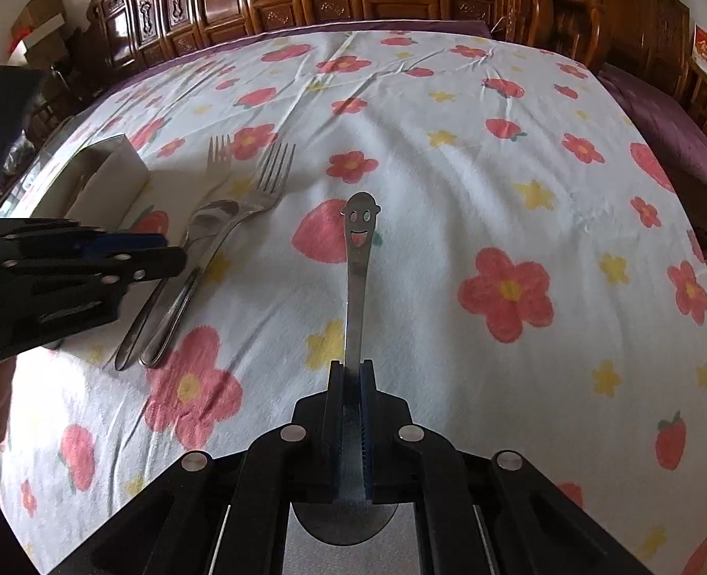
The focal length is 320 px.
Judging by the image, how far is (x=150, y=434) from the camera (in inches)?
5.40

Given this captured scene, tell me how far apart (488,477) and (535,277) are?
5.01 inches

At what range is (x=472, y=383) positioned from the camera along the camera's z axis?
13.5cm

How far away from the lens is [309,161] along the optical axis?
8.85 inches

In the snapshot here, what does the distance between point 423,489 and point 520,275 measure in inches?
5.37

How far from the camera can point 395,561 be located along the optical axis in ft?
0.324

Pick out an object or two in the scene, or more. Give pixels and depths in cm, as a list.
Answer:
- tray (111, 163): 20.2 cm
- metal spoon (213, 214): 21.1 cm
- smiley-face spoon (361, 218): 16.1 cm

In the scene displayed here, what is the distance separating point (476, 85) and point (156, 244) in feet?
1.096

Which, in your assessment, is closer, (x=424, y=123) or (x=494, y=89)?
(x=424, y=123)

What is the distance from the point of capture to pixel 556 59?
330 mm

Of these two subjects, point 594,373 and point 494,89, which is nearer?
point 594,373

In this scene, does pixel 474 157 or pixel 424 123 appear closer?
pixel 474 157

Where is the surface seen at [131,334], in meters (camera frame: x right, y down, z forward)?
(-0.147, 0.030, 0.170)

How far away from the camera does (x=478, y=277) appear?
162 millimetres

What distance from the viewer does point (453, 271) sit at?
6.51 inches

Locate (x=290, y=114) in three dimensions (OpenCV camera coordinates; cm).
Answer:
(-6.1, -16.6, 26.8)

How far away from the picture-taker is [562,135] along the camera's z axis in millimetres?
221

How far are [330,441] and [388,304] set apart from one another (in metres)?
0.092
